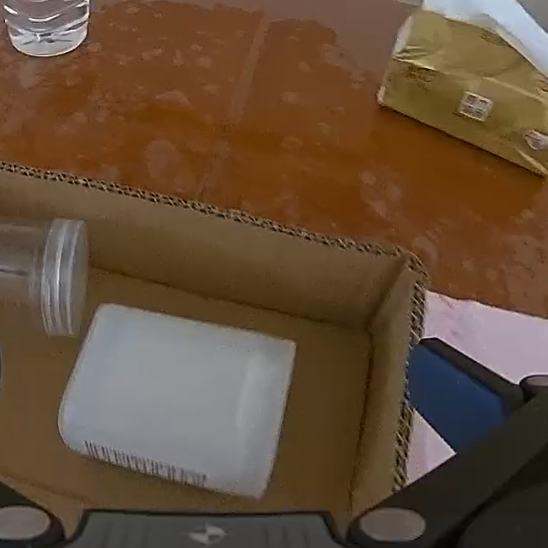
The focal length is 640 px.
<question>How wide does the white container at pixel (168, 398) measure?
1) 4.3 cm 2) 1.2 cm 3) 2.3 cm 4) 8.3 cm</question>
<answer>4)</answer>
